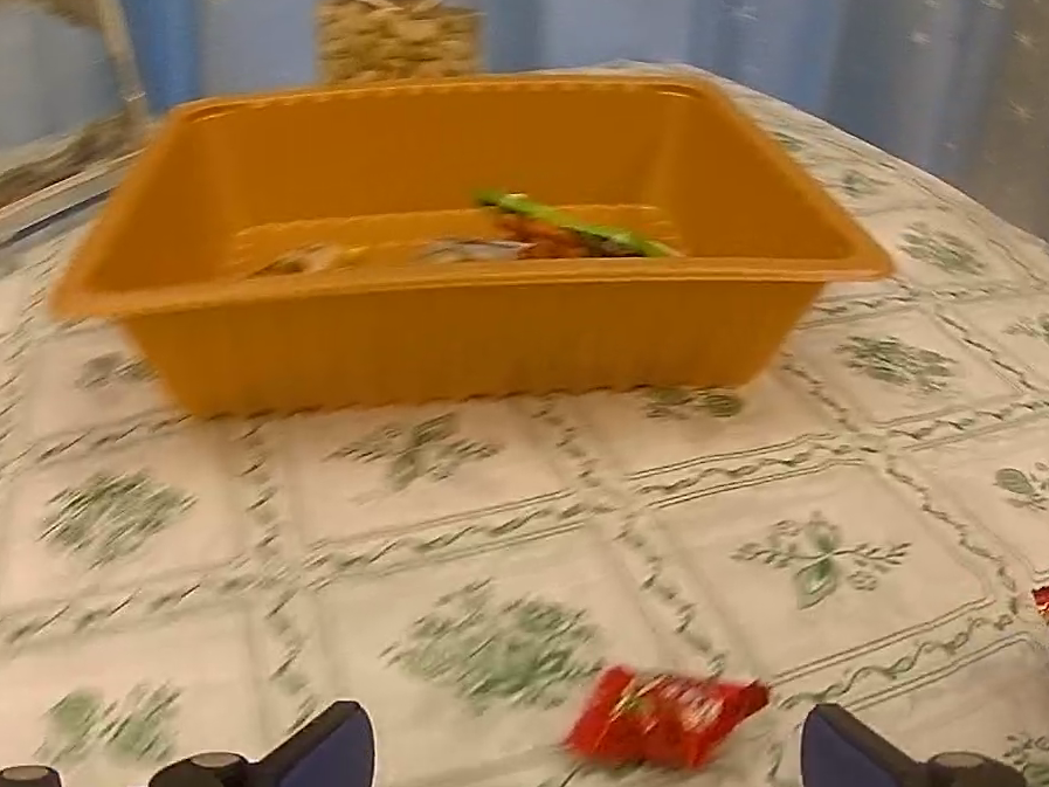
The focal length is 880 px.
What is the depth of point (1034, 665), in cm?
22.0
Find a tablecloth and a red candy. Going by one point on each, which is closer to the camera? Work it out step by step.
Tablecloth: pixel (801, 490), depth ≈ 27.5 cm
Red candy: pixel (663, 716), depth ≈ 19.3 cm
Depths: 19.3 < 27.5
Answer: red candy
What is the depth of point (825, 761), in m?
0.12
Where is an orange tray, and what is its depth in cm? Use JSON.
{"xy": [449, 336], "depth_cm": 27.0}
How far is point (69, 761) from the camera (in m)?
0.18
